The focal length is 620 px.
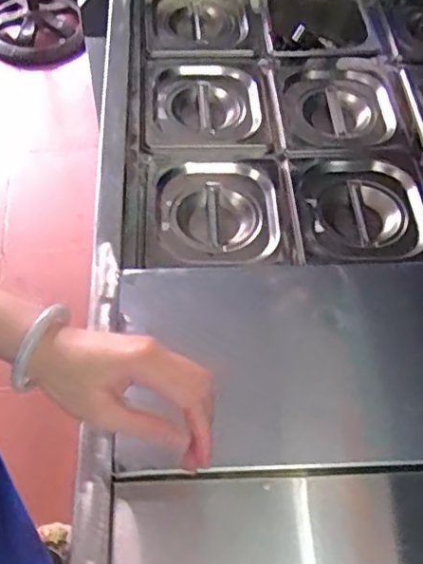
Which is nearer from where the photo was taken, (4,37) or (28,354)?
(28,354)

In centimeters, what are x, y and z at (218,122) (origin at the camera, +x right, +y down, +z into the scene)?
(0.9, -20.1, 79.7)

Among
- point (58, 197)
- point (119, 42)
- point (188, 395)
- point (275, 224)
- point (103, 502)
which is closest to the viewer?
point (188, 395)

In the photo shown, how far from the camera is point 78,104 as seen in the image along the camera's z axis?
2.035 metres

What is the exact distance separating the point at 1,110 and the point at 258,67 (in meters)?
1.463

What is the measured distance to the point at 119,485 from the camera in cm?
46.9

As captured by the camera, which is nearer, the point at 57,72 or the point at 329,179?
the point at 329,179

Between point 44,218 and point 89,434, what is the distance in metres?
1.281

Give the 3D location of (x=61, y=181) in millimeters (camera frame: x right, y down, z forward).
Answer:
(-418, -277, 1726)

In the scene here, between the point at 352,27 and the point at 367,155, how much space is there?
0.980 ft

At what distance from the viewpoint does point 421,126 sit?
785 mm

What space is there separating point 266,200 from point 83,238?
0.998 m

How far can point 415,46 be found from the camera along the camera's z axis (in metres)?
0.928

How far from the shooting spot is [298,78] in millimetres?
833

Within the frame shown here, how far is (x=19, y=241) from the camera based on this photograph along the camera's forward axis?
1685 millimetres

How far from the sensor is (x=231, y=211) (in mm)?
711

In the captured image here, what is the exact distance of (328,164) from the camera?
742mm

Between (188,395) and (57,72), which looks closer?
(188,395)

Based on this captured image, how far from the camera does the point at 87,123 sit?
78.01 inches

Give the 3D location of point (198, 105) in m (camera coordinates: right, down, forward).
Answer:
(-0.017, -0.228, 0.818)

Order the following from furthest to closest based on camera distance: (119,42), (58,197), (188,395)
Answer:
(58,197), (119,42), (188,395)

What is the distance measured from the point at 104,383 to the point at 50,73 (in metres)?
1.941

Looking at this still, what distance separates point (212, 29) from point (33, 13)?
4.832ft
